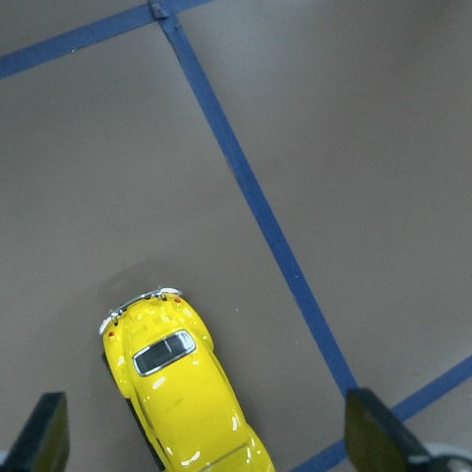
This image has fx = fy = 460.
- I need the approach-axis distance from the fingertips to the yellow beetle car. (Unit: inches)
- 1.1 inches
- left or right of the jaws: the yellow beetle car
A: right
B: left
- B
